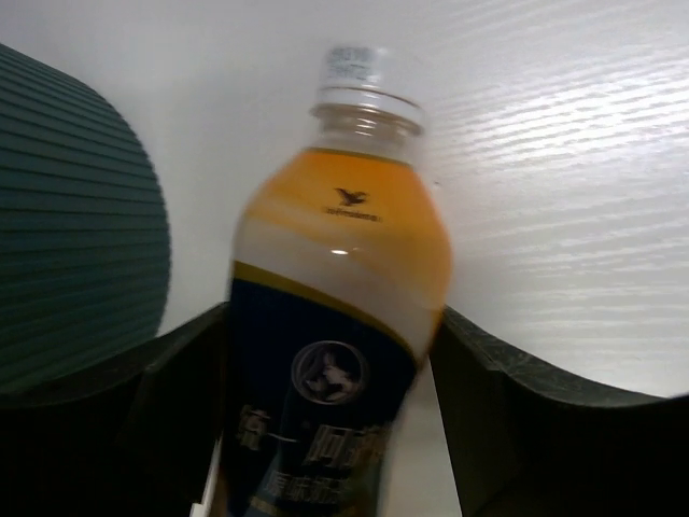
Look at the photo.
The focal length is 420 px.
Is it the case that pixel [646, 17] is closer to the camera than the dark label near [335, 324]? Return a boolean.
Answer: false
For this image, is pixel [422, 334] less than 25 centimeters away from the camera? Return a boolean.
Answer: true
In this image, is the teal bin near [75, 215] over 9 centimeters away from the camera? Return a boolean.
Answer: true
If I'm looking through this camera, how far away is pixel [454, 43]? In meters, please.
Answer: Close to 0.141 meters.
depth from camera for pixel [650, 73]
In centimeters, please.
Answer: I'd say 12.6 centimeters.
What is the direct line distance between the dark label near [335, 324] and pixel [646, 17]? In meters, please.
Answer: It comes to 0.130 meters.
